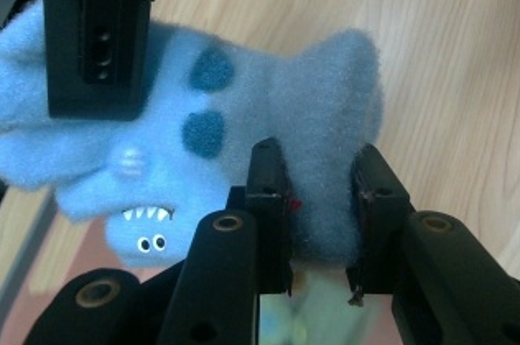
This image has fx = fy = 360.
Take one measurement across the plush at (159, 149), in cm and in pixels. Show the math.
True span ~ 8.0 cm
Opposite edges: (149, 265), (171, 24)
Apparent span = sqrt((171 - 149)**2 + (265 - 24)**2) = 242 px
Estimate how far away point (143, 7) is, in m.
0.088
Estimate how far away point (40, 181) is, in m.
0.116
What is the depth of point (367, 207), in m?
0.074
